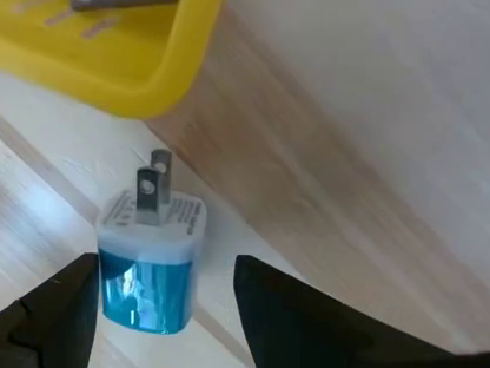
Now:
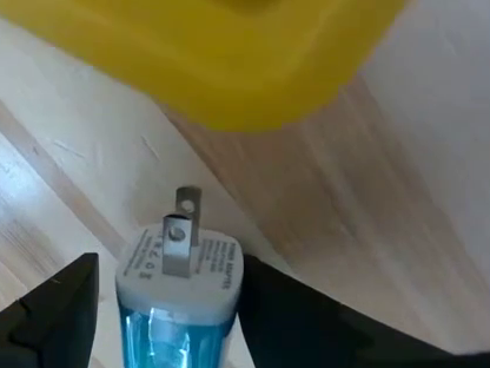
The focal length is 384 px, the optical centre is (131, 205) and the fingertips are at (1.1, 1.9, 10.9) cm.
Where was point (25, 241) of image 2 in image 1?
[50, 251]
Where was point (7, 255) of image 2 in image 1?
[37, 265]
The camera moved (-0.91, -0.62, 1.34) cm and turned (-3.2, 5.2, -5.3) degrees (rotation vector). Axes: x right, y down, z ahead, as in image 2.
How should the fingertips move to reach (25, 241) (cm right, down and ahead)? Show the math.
In image 1: (50, 251)
Lens distortion: small
With the camera's turn undone = (50, 251) rotated by (3.2, -5.2, 5.3) degrees = (10, 221)
Disparity in y = 221 - 241 = -20 px
Pixels from centre = 221 - 205 = 16 px
Depth = (focal length * move down - pixels from centre * move ahead) / disparity = (384 * (-0.62) - 16 * 1.34) / (-20) = (-238.08 - 21.44) / (-20) = -259.52 / (-20) = 13.0 cm
Right of the camera = (x - centre x) * depth / focal length = (25 - 131) * 13.0 / 384 = -3.6 cm
Down from the camera = (y - centre y) * depth / focal length = (241 - 205) * 13.0 / 384 = 1.2 cm
Offset = (right, down, depth) - fingertips = (-3.6, 1.2, 13.0) - (1.1, 1.9, 10.9) = (-4.7, -0.7, 2.1) cm
Would closing now pinch that exact spot? no
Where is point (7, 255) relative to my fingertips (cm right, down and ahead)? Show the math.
In image 1: (37, 265)
Lens distortion: small
With the camera's turn undone = (37, 265) rotated by (3.2, -5.2, 5.3) degrees = (-4, 234)
Disparity in y = 234 - 255 = -21 px
Pixels from centre = 234 - 205 = 29 px
Depth = (focal length * move down - pixels from centre * move ahead) / disparity = (384 * (-0.62) - 29 * 1.34) / (-21) = (-238.08 - 38.86) / (-21) = -276.94 / (-21) = 13.2 cm
Right of the camera = (x - centre x) * depth / focal length = (7 - 131) * 13.2 / 384 = -4.3 cm
Down from the camera = (y - centre y) * depth / focal length = (255 - 205) * 13.2 / 384 = 1.7 cm
Offset = (right, down, depth) - fingertips = (-4.3, 1.7, 13.2) - (1.1, 1.9, 10.9) = (-5.4, -0.2, 2.3) cm
Would closing now pinch that exact spot? no
